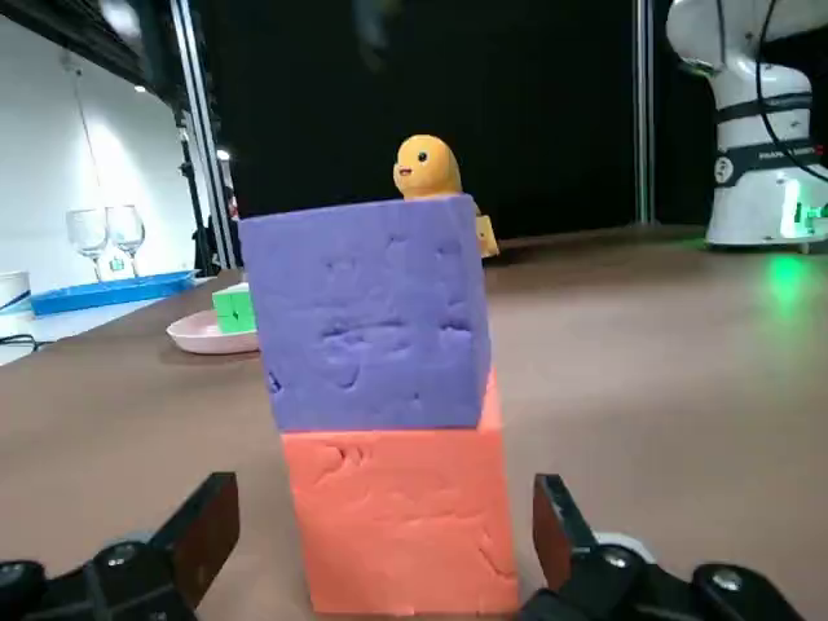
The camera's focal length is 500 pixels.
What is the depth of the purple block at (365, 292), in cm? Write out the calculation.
Actual span ≈ 6.0 cm
Edge pixels: (357, 203), (379, 429)
Span in the image = √((379 − 357)² + (429 − 203)²) = 227 px
Distance = focal length × actual span / span in the image = 500 × 6.0 / 227 = 13.2 cm
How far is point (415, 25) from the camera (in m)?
1.27
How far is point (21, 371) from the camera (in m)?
0.51
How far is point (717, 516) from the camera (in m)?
0.18
